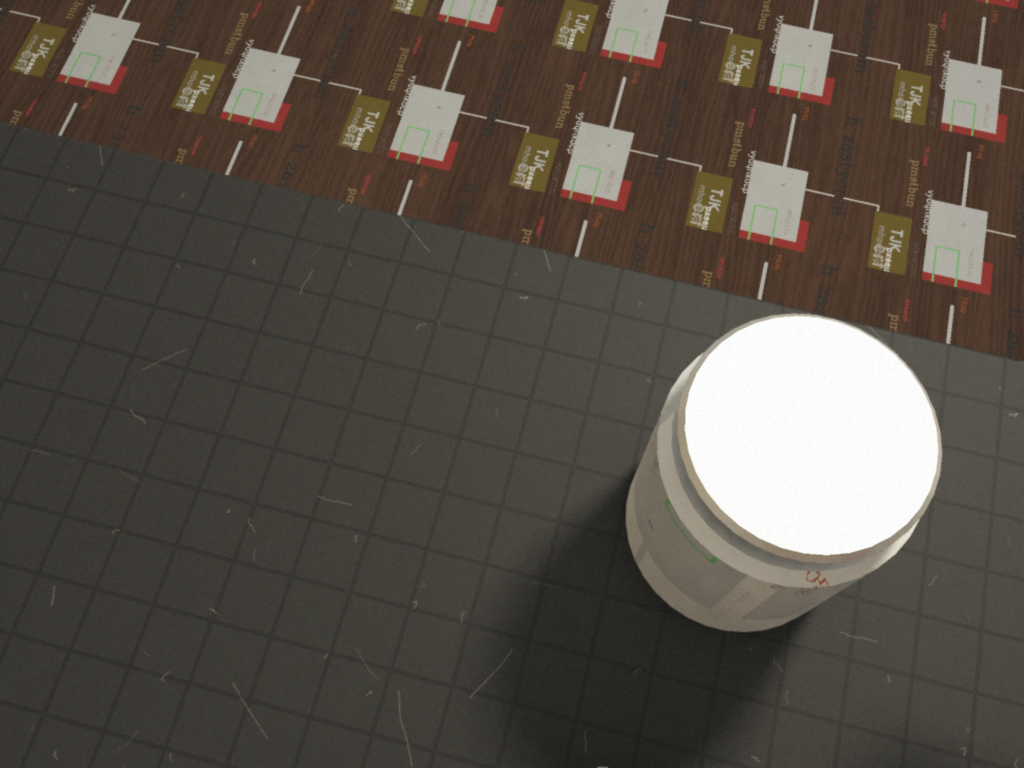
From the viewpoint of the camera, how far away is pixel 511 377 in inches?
16.47

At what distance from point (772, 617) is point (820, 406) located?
0.088m

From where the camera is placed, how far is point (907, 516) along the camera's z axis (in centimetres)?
28.5

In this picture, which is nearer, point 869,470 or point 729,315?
point 869,470

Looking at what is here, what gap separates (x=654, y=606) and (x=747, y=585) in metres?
0.081

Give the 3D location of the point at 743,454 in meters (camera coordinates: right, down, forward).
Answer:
(0.065, 0.020, 0.291)

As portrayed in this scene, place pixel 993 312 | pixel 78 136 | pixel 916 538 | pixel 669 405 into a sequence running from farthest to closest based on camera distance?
1. pixel 78 136
2. pixel 993 312
3. pixel 916 538
4. pixel 669 405

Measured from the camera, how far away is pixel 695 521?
0.302 metres

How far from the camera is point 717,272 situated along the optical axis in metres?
1.325

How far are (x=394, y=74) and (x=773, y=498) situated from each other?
4.141 ft

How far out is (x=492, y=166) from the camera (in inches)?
54.40

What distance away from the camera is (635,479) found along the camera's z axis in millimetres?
372

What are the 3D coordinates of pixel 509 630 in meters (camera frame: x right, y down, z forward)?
(-0.001, 0.091, 0.381)

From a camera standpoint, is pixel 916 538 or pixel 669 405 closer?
pixel 669 405

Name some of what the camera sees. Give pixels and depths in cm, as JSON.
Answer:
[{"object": "jar", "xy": [781, 472], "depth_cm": 29.0}]

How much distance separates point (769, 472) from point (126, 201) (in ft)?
1.002

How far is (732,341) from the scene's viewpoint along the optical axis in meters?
0.305

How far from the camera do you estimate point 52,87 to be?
142.2cm
